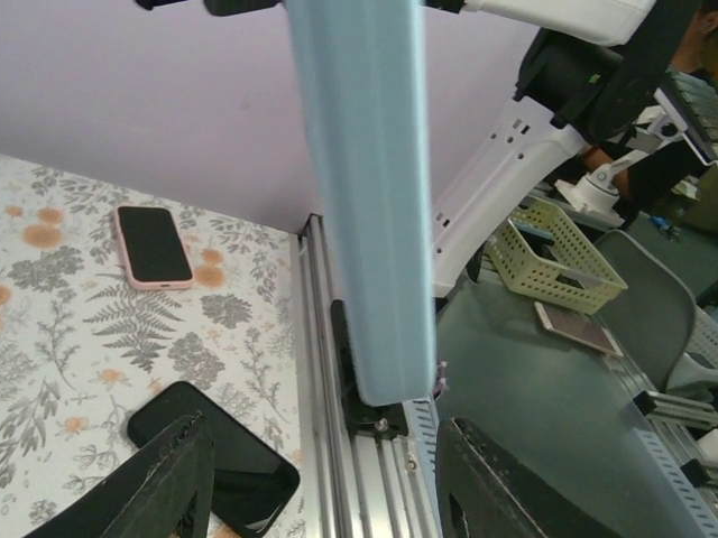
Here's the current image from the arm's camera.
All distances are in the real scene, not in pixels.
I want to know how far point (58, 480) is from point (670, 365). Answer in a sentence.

The distance is about 100.5cm.

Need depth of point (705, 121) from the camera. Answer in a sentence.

I'd say 65.3cm.

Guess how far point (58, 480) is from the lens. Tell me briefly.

Roughly 35.2cm.

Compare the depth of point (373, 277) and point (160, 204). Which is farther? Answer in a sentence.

Point (160, 204) is further away.

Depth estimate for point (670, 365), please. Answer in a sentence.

It's 95.0cm away.

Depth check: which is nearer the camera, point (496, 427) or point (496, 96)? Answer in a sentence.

I'd say point (496, 427).

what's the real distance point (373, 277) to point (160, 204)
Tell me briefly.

67.3cm or so.

